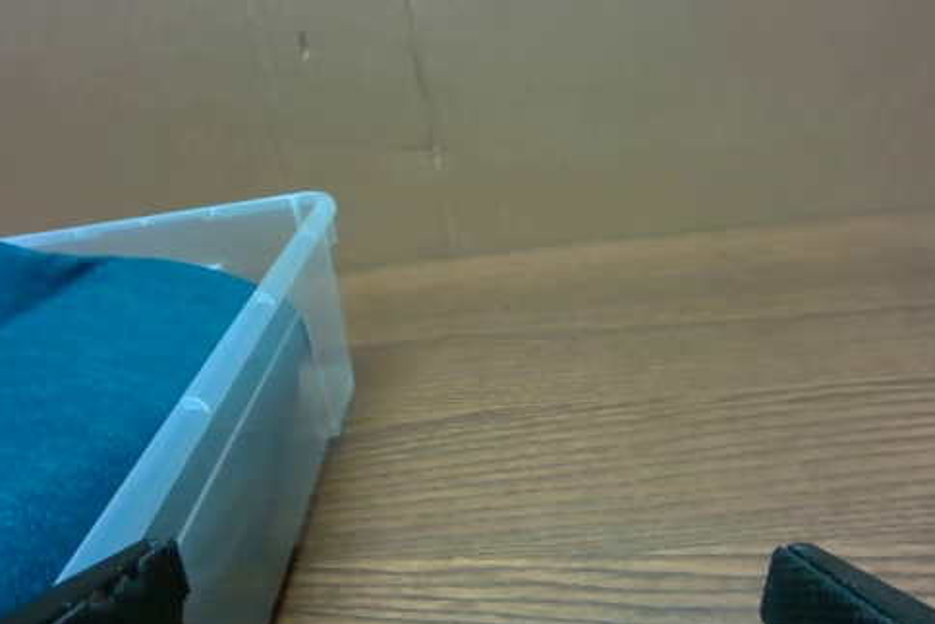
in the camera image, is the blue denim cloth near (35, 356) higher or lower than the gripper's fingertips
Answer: higher
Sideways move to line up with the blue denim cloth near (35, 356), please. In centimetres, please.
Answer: left 20.3 cm
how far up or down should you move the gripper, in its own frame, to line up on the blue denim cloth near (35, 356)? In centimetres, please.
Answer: down 5.3 cm
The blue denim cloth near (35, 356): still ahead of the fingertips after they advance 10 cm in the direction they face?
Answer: yes
